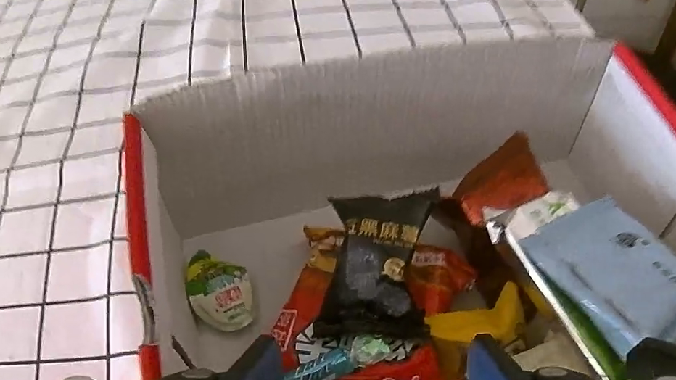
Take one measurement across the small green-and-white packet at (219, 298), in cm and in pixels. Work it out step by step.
Physical size ≈ 3.9 cm
Edges: (219, 259), (219, 331)
Apparent size = 331 - 259 = 72 px
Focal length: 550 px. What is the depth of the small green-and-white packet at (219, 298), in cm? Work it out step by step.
Depth = focal length · physical size / apparent size = 550 · 3.9 / 72 = 29.8 cm
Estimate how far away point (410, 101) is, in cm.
28.7
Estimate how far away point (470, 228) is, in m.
0.296
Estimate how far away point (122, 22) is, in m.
0.442
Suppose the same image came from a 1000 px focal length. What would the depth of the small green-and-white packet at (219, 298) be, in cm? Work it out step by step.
Depth = focal length · physical size / apparent size = 1000 · 3.9 / 72 = 54.2 cm
